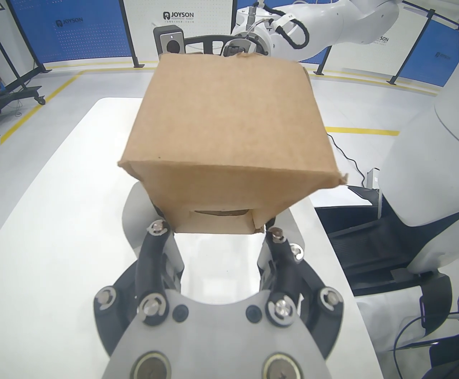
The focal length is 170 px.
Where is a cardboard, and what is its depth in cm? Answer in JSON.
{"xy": [228, 142], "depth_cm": 6.1}
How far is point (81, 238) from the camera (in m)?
0.276
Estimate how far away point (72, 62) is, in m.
2.428
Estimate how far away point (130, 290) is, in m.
0.076
